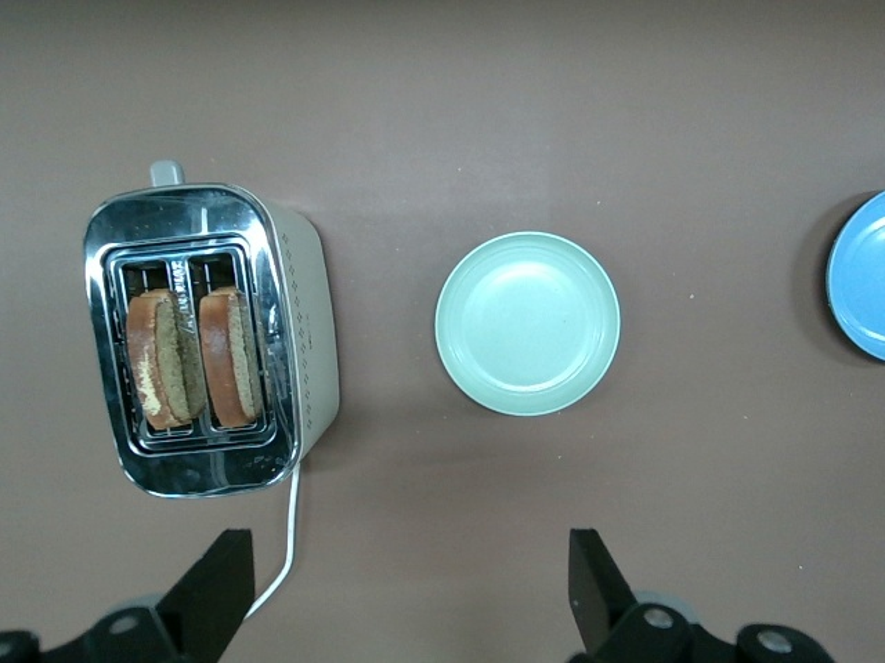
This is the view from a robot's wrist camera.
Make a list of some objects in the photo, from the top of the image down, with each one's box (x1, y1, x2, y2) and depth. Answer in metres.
silver toaster: [84, 162, 339, 497]; 0.407 m
mint green plate: [436, 232, 621, 416]; 0.590 m
bread slice: [199, 287, 263, 427]; 0.377 m
bread slice: [126, 289, 206, 430]; 0.386 m

